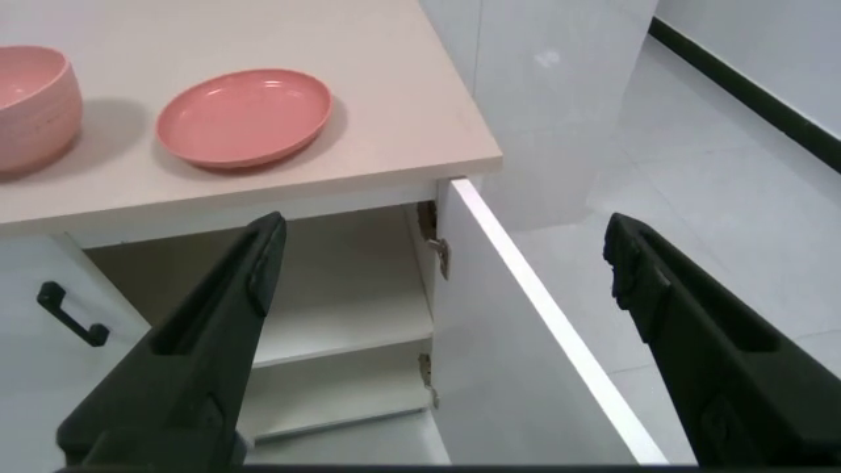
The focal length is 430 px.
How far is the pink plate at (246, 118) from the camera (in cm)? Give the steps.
Physical size ~ 16.6 cm
Endpoints: (156, 128), (330, 109)
Size in pixels = sqrt((330 - 156)**2 + (128 - 109)**2) = 175 px
Distance = focal length * physical size / size in pixels = 430 * 16.6 / 175 = 40.8 cm
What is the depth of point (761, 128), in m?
1.594
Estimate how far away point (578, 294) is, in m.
1.192
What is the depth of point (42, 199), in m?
0.366
